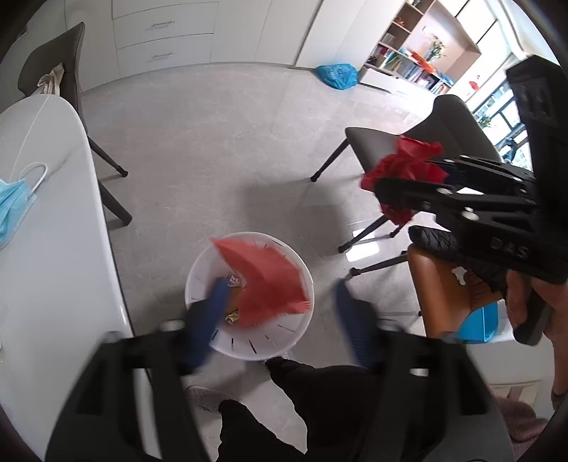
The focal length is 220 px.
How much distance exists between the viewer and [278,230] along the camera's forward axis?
3.414 ft

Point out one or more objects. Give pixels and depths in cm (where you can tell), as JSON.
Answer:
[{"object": "round white bin", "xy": [249, 350], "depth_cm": 38.9}, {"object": "orange chair", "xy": [444, 291], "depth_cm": 63.0}, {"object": "flat red paper sheet", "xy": [265, 284]}]

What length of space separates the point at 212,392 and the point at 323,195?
3.700 feet

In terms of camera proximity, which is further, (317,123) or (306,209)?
(317,123)

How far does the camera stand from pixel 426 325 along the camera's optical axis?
1.965ft

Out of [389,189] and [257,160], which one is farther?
[257,160]

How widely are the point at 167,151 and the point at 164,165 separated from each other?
0.098 m

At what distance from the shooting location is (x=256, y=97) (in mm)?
1352

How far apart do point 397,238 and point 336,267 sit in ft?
1.728

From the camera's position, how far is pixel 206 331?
3.36 inches

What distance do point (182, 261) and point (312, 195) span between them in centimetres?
73.8

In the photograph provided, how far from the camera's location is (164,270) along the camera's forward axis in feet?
2.732

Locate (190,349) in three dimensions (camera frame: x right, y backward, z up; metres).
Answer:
(-0.036, -0.074, -0.048)

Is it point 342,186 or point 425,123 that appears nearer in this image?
point 425,123

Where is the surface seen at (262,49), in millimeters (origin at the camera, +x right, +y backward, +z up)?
(-148, -1360, 1553)

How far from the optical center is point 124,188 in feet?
2.917

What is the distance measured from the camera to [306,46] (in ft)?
4.577

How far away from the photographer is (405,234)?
1.285 meters
